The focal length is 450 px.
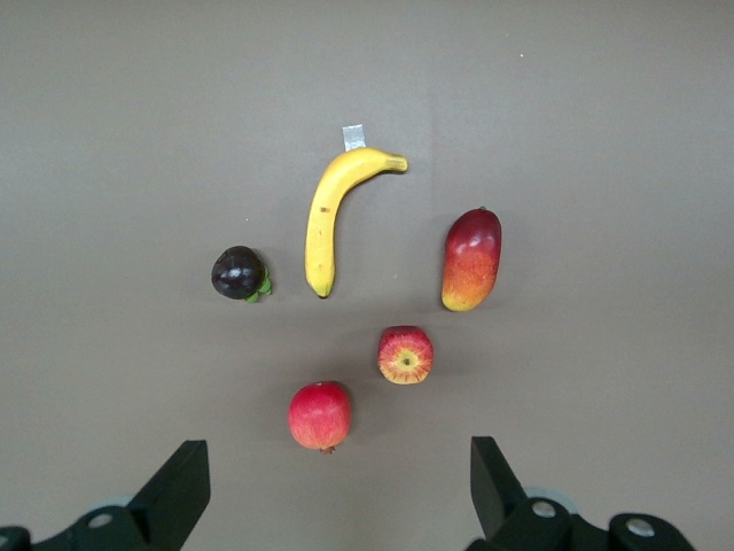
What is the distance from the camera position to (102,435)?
1.950 ft

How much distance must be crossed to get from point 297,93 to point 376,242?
0.652 ft

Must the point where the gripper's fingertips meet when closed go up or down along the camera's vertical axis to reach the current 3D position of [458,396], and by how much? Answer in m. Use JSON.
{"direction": "down", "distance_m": 0.088}

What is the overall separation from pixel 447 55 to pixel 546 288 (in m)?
0.302

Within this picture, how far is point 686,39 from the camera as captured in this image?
19.81 inches

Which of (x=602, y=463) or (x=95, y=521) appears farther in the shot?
(x=602, y=463)

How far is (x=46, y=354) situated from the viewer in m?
0.577

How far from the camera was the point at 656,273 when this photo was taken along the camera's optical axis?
21.42 inches

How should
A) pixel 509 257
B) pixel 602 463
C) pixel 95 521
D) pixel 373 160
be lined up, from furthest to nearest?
pixel 602 463 > pixel 509 257 > pixel 373 160 > pixel 95 521

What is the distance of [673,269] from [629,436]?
0.738ft

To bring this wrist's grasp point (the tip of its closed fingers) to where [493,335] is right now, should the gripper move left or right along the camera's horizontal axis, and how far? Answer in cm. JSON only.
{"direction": "right", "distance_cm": 16.6}

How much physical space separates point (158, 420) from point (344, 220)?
1.194ft

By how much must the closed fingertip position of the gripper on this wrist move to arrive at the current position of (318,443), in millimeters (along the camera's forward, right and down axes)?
(353, -51, 128)

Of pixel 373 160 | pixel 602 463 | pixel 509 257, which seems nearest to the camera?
pixel 373 160

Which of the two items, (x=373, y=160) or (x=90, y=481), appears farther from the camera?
(x=90, y=481)

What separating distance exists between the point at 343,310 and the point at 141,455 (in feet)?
1.124

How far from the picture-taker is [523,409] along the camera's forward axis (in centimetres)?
57.6

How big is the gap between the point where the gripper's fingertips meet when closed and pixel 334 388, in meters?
0.388

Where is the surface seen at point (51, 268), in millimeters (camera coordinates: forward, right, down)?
(558, -405, -16)

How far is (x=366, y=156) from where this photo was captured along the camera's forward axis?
0.505 meters

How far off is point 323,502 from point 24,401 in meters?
0.423

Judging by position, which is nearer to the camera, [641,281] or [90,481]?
[641,281]

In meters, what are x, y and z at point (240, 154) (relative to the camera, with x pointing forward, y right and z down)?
(0.533, -0.157, -0.151)

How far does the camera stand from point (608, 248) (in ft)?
1.774

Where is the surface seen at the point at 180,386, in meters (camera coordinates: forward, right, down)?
(0.581, -0.249, 0.139)

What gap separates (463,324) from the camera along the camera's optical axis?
0.560m

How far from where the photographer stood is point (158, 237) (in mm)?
550
